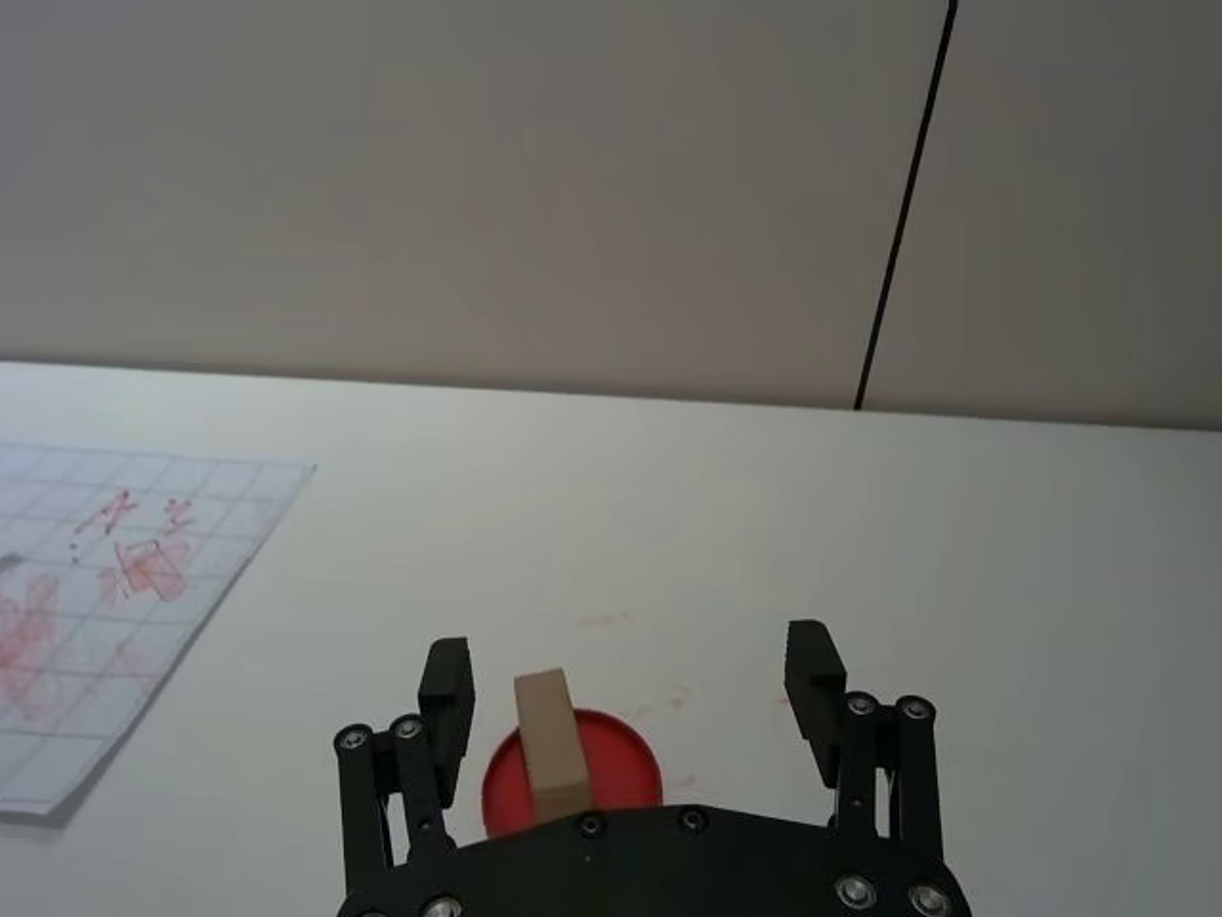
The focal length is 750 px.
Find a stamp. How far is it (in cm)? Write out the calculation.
Location: (548, 726)
Opposite edges: (524, 751), (582, 740)
Size in the image = √((582 - 524)² + (751 - 740)²) = 59 px
Actual size ≈ 1.9 cm
Depth = focal length × actual size / size in the image = 750 × 1.9 / 59 = 24.2 cm
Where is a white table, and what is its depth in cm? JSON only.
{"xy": [993, 575], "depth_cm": 36.7}
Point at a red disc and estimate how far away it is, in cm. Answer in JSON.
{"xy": [615, 763], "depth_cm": 27.2}
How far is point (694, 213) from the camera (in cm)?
41.9
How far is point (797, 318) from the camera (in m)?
0.46
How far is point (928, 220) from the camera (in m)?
0.41
